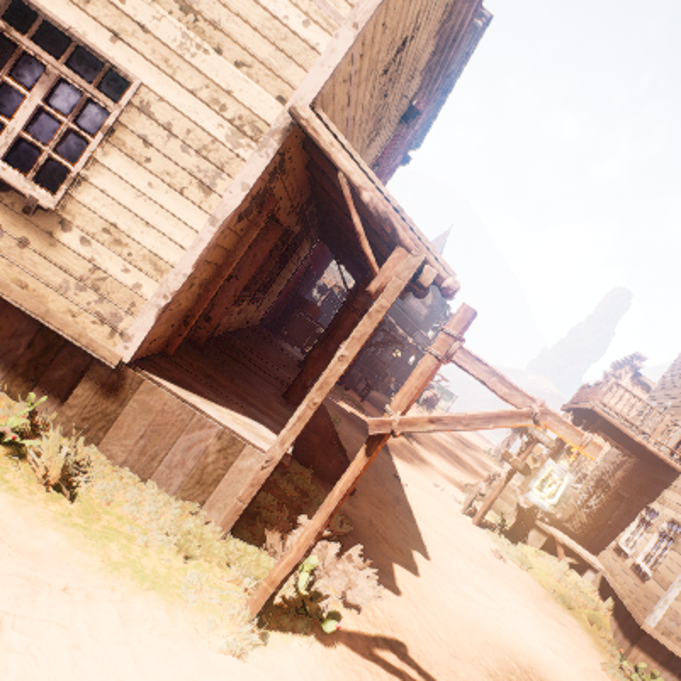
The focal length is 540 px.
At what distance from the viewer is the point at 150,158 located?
572cm

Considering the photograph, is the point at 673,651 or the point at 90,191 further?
the point at 673,651

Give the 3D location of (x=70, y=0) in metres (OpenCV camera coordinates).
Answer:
(-2.46, -3.13, 5.62)

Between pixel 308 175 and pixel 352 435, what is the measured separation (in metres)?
8.67

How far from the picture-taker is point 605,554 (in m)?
15.8

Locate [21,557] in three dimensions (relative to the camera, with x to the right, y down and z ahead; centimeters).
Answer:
(-221, 154, 402)

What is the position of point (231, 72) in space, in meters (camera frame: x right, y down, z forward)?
(-1.02, -2.59, 5.66)

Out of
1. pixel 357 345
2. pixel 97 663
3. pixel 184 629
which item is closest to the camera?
pixel 97 663

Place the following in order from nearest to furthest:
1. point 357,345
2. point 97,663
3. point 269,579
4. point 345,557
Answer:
point 97,663 < point 269,579 < point 357,345 < point 345,557

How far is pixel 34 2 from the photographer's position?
5.58 metres

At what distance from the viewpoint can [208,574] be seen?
5.09m

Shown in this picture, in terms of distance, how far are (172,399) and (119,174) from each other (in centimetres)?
227

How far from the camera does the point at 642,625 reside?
1083 centimetres

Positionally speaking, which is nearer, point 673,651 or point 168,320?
point 168,320

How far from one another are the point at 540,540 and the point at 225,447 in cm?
1297

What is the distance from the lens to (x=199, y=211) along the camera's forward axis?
5761mm

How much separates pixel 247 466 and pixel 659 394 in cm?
2211

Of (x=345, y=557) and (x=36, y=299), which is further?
(x=345, y=557)

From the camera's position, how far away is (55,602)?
3.82 meters

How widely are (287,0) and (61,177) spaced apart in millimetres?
2827

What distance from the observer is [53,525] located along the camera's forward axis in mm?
4528

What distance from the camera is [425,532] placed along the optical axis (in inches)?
428

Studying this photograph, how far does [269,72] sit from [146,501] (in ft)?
14.5
